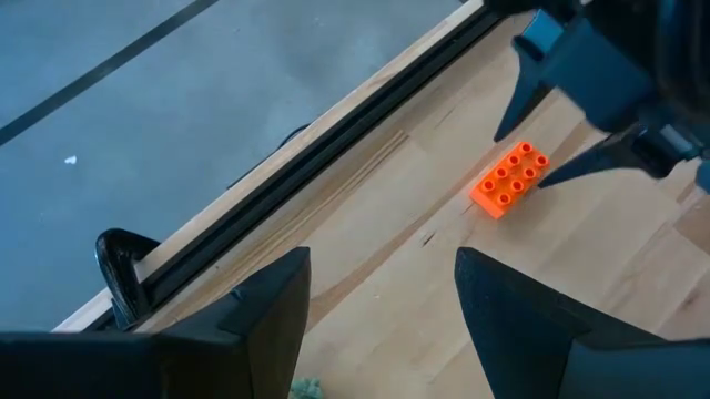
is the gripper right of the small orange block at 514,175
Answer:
no
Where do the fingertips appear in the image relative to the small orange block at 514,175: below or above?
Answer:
below
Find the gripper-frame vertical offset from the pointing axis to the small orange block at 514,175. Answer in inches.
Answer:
down: 1.0 inches
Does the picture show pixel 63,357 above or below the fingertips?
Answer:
below
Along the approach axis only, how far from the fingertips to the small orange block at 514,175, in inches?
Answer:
roughly 7.4 inches
